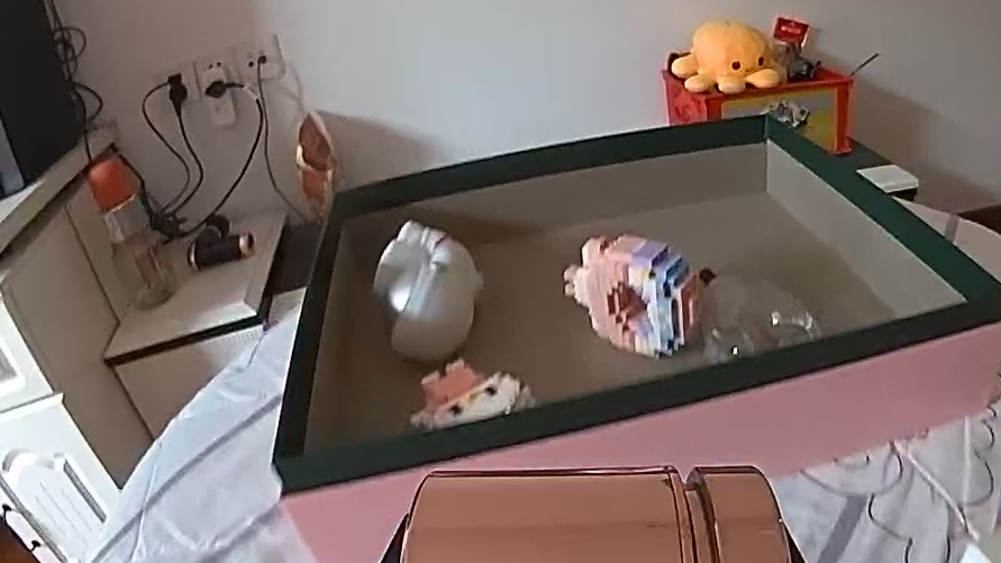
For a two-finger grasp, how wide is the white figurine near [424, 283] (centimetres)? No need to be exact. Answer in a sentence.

The width of the white figurine near [424, 283] is 5cm.

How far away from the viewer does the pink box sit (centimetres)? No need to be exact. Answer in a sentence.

Along the camera's viewing axis, the pink box is 23cm out.

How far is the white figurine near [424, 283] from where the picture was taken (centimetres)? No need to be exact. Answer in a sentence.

Relative to the camera, the white figurine near [424, 283] sits at a depth of 31cm.

